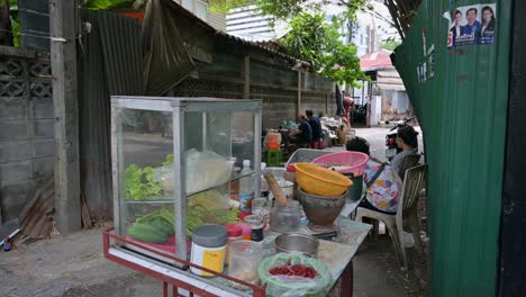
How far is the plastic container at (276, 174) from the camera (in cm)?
358.7
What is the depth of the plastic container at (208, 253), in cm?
186.3
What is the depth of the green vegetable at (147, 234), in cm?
214.3
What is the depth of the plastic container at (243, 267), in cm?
190.6
